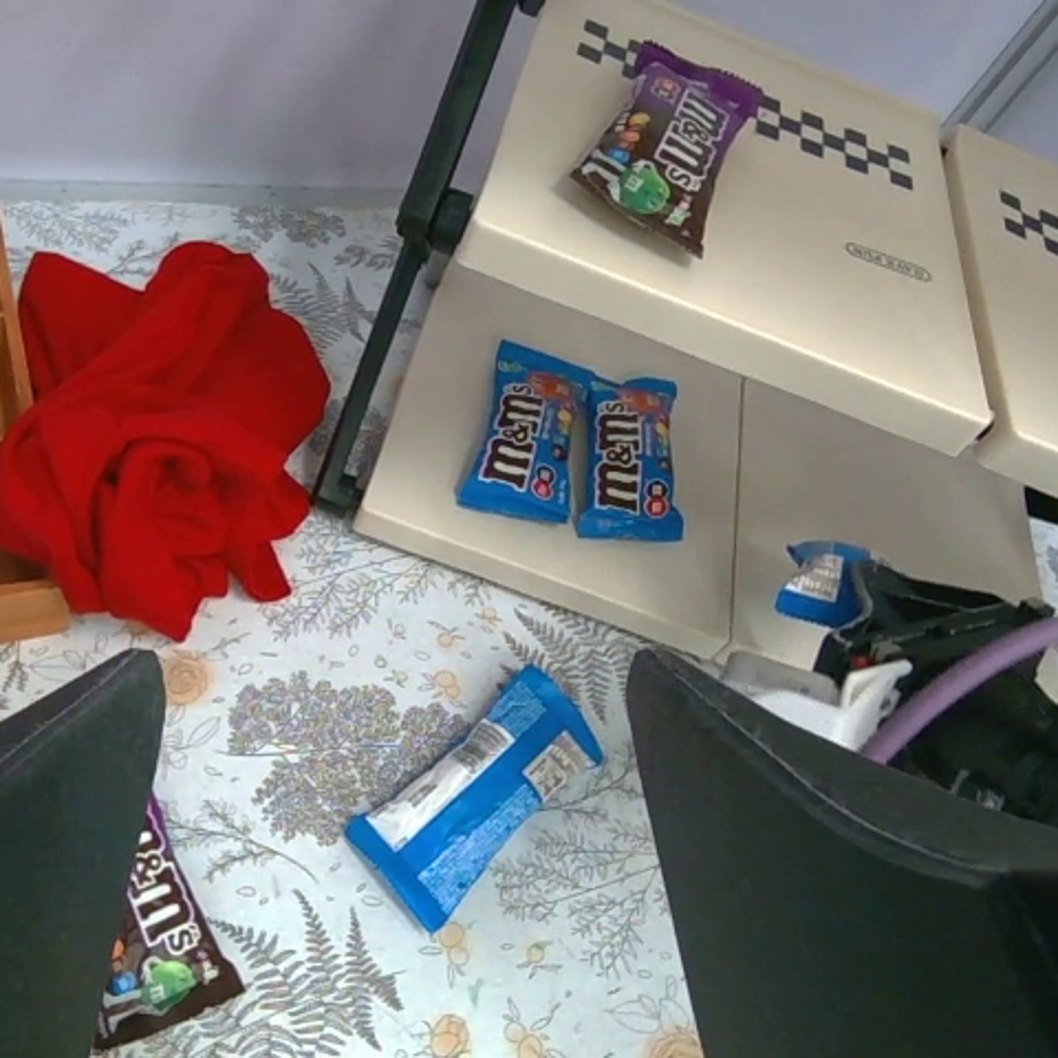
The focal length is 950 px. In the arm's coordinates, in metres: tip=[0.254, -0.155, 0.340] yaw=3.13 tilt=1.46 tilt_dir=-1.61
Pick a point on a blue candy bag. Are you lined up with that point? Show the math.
Blue candy bag: at (433, 836)
Where the gripper would land if it went straight down: (213, 973)
Offset right in the picture ≈ 0.097 m
Offset up in the picture ≈ 0.065 m
Picture right, in the arm's axes = (cos(yaw), sin(yaw)) = (cos(3.13), sin(3.13)) = (-1.000, 0.012)
Picture up, in the arm's axes = (-sin(yaw), cos(yaw)) = (-0.012, -1.000)
Move = offset right × picture right + offset up × picture up = 0.097 × (-1.000, 0.012) + 0.065 × (-0.012, -1.000) = (-0.098, -0.064) m
Target = tip + move = (0.254, -0.155) + (-0.098, -0.064) = (0.156, -0.219) m
Distance to move = √((-0.098)² + (-0.064)²) = 0.117 m
Lined up (within 0.02 m)? 0.117 ≥ 0.02, so no
